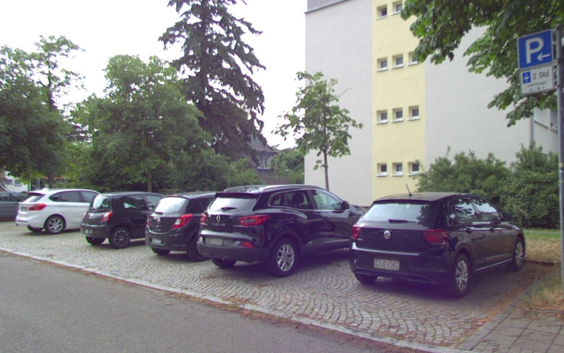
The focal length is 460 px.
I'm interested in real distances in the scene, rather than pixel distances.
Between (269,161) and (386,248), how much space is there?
55816mm

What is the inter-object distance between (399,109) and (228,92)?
1073 inches

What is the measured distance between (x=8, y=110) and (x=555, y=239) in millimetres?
24034

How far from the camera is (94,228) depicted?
12122mm

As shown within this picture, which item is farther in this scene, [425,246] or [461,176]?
[461,176]

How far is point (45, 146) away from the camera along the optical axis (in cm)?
2481

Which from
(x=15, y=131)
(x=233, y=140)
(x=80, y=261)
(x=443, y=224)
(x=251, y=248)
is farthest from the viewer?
(x=233, y=140)

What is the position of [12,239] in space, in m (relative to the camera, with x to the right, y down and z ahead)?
(-8.86, 2.00, 14.98)

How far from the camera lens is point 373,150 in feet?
81.0

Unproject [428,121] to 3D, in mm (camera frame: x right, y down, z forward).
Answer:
(7261, -2647, 22679)

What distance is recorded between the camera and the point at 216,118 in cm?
4634

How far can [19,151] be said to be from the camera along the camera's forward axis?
23.1m

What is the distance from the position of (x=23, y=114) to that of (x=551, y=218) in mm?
25782

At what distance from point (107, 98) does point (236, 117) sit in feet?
76.6

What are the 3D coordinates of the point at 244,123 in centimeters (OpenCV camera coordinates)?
(-349, -481, 4265)

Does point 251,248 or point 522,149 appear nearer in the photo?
point 251,248

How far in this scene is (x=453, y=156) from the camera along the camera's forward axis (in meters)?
21.8

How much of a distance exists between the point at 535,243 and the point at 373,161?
47.0 ft

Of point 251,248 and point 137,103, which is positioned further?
point 137,103

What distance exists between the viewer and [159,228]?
1010 centimetres

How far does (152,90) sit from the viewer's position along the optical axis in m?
21.1

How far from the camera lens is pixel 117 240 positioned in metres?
11.9

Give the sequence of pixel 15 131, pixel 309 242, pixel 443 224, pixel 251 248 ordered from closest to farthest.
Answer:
1. pixel 443 224
2. pixel 251 248
3. pixel 309 242
4. pixel 15 131
